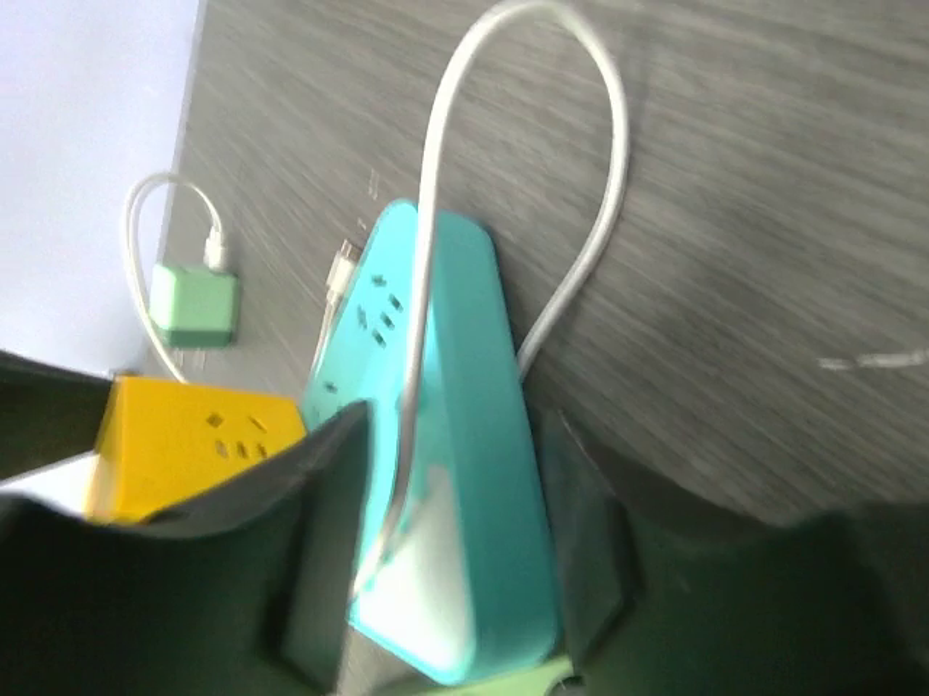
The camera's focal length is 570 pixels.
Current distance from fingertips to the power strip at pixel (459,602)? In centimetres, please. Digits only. 4.5
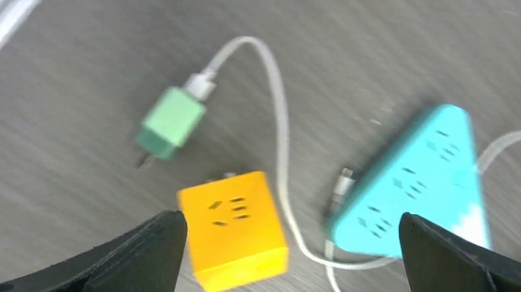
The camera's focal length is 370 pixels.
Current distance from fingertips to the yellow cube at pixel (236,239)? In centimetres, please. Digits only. 9.1
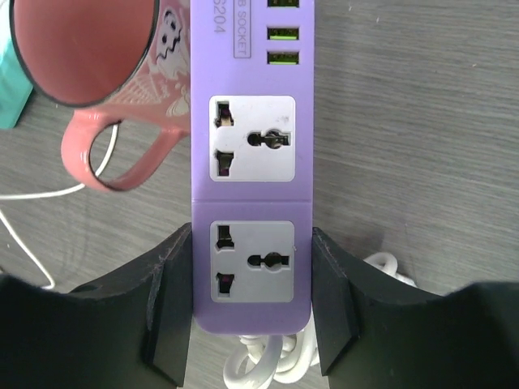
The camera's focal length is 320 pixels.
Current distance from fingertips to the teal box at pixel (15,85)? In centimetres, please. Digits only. 27.5
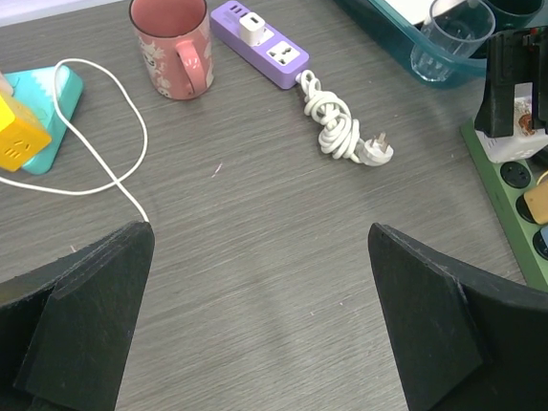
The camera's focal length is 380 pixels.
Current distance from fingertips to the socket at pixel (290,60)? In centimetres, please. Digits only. 39.2
